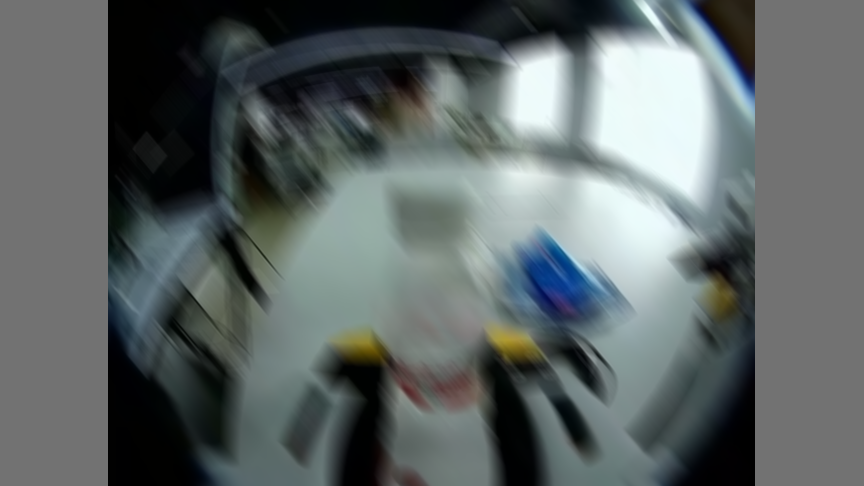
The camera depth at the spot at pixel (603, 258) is 36.2 cm.
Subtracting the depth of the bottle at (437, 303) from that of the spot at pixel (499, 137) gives 317.4 cm.
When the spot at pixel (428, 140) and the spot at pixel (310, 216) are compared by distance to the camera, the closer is the spot at pixel (310, 216).
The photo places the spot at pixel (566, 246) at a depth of 39.8 cm.
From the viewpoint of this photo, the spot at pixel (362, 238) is 40.1 cm away.
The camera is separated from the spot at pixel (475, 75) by 477.8 cm.
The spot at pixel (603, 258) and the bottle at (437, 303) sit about 46.4 cm from each other.
